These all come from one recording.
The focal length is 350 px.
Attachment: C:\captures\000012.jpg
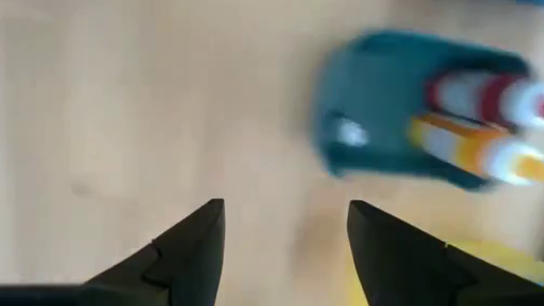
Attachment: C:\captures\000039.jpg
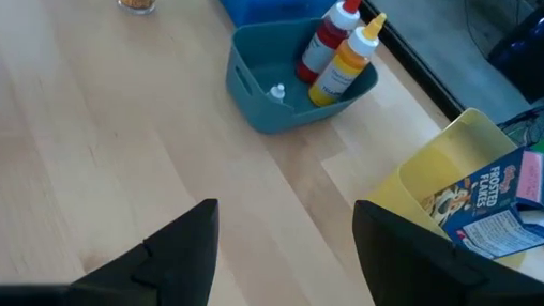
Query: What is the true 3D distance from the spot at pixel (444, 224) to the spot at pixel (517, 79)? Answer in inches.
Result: about 108.2 inches
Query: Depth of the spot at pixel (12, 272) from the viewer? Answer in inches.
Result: about 8.7 inches
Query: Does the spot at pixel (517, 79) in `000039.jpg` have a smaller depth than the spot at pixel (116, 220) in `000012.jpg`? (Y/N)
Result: N
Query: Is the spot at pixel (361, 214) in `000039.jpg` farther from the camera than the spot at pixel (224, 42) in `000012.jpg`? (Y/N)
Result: N
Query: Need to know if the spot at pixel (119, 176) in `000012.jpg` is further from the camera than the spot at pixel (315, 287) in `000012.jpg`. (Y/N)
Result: N
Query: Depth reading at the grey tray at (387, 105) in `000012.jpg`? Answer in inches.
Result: about 11.7 inches
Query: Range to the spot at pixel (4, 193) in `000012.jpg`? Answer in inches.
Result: about 10.1 inches
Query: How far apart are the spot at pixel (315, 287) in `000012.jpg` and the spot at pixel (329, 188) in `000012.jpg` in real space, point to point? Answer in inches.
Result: about 4.1 inches
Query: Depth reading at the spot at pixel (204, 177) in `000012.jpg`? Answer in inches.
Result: about 11.2 inches
